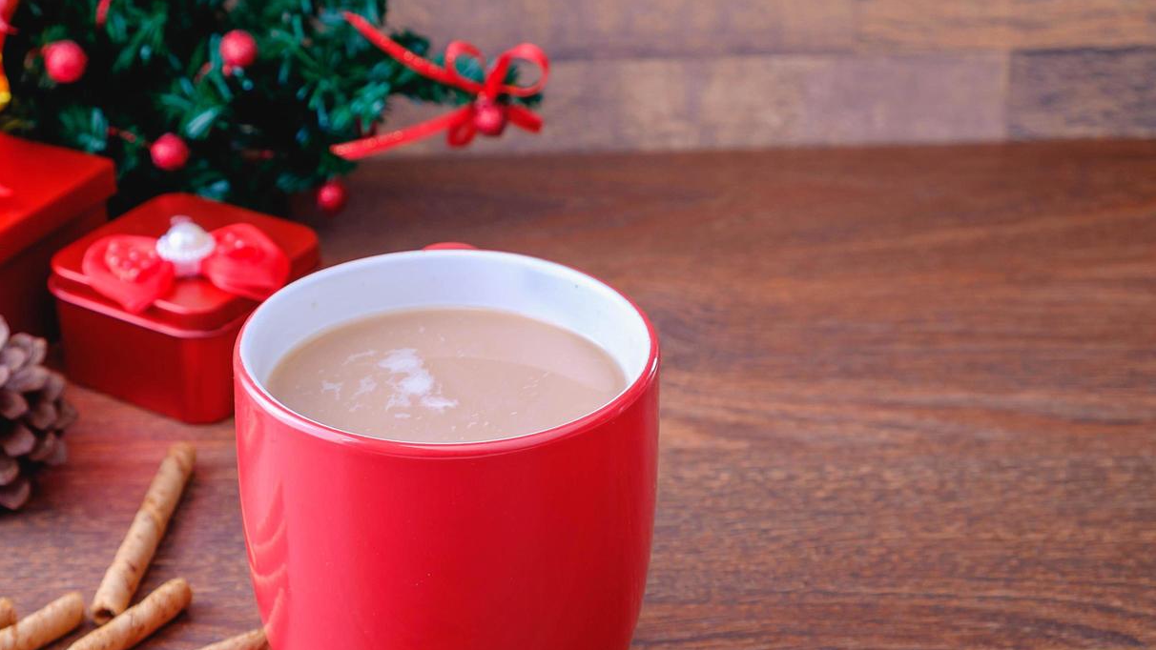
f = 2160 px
### Is it more than 30 centimeters from the camera to the red gift box lid at 186,294? Reply YES or NO.
YES

### The hot chocolate in mug at 449,537 — depth? No need to be exact.
The camera is 42 centimeters from the hot chocolate in mug at 449,537.

### Find the distance between the spot at pixel 887,412 and the camera. No need to be exact.
That's 59 centimeters.

### Estimate the distance from the camera to the spot at pixel 1150,248. No need to be exact.
69 centimeters from the camera.

### the spot at pixel 745,181 further than 40 centimeters from cam
Reply YES or NO.
YES

### Estimate how far from the lens the spot at pixel 681,376 is. No need to be exact.
61 centimeters.

### If you stretched a string from the red gift box lid at 186,294 straight to the hot chocolate in mug at 449,537, how long would it be? No need to be exact.
The distance is about 19 centimeters.

